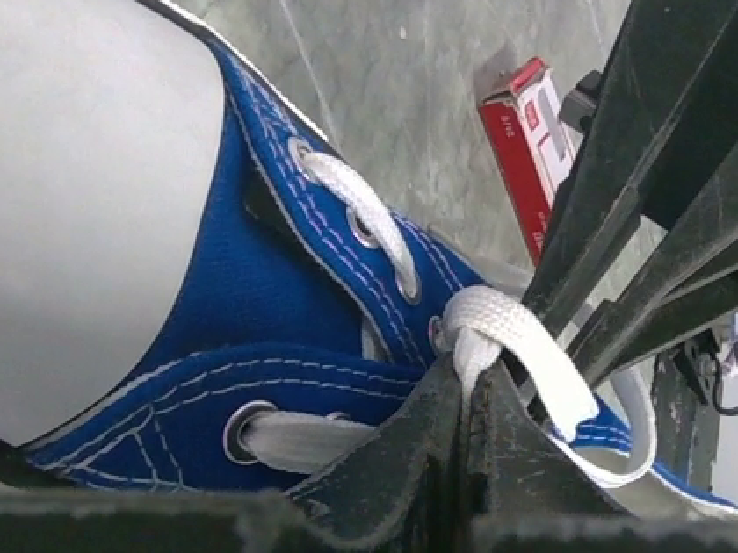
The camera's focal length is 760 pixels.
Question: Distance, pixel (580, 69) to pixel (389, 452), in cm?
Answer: 30.1 centimetres or so.

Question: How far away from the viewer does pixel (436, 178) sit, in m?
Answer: Approximately 0.244 metres.

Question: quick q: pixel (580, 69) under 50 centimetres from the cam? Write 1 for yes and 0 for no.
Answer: 1

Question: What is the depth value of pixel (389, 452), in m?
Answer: 0.096 metres.

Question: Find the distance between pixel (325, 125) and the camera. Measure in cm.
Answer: 20.4 centimetres or so.

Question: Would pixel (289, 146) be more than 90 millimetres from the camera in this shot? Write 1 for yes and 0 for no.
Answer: 1

